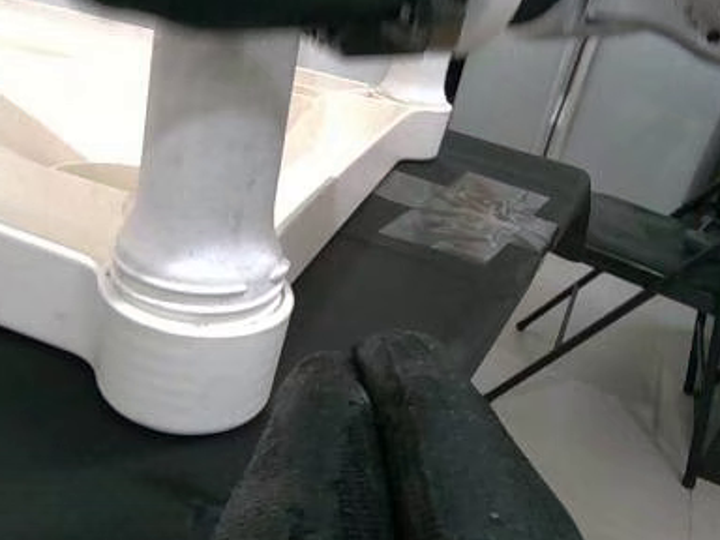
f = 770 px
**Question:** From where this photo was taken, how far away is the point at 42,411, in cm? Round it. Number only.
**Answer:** 22

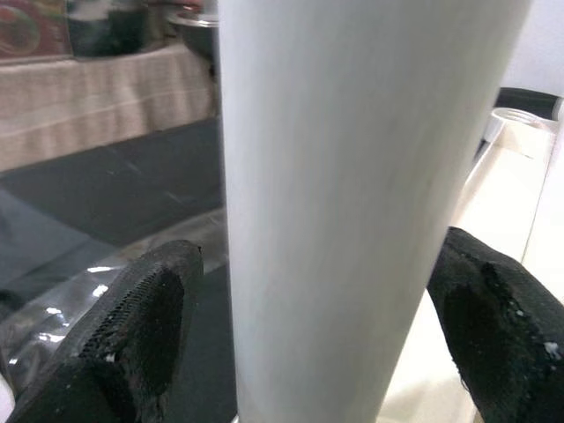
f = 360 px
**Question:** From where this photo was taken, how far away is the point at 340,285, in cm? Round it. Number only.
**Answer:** 6

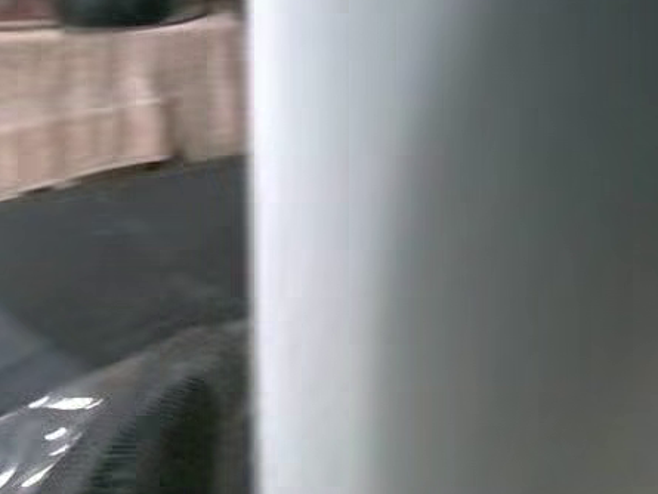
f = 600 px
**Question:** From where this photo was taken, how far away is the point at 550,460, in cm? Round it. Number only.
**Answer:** 5

